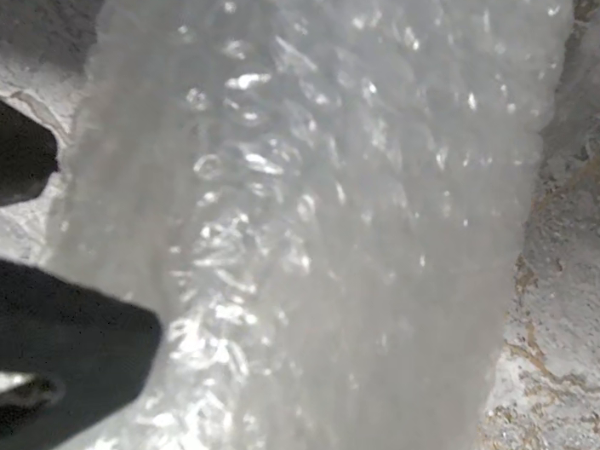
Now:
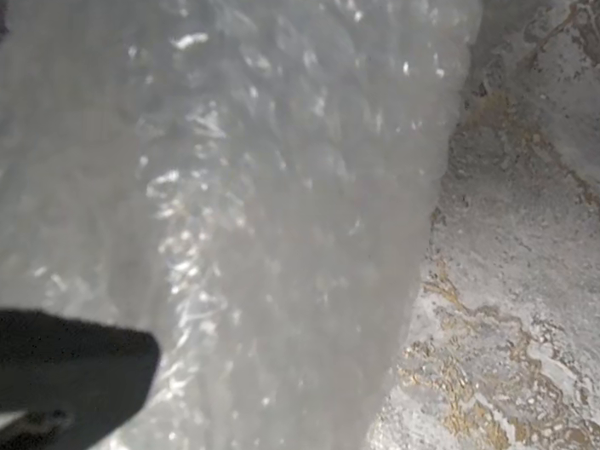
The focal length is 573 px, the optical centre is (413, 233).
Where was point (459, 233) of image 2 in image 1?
[550, 297]
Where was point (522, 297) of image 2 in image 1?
out of view
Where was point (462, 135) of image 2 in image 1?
[561, 197]
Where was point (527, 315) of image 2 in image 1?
out of view
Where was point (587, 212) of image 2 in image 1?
out of view
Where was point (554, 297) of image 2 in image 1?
out of view
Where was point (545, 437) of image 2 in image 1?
out of view
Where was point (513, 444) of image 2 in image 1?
out of view
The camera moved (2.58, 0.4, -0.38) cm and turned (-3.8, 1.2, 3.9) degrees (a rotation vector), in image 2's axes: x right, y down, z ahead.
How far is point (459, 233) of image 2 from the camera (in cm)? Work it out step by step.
In image 1: (550, 297)
Lens distortion: small
Corrected for the turn = (550, 297) rotated by (3.8, -1.2, -3.9) degrees = (539, 250)
Parallax in x = 539 - 459 = 80 px
Pixels from centre = 539 - 413 = 126 px
Depth = (focal length * move right - pixels from centre * move ahead) / parallax = (573 * 2.58 - 126 * (-0.38)) / 80 = (1478.34 - (-47.88)) / 80 = 1526.22 / 80 = 19.1 cm
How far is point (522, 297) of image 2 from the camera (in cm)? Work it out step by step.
In image 1: out of view, so can't triangulate
Estimated depth: about 19.3 cm
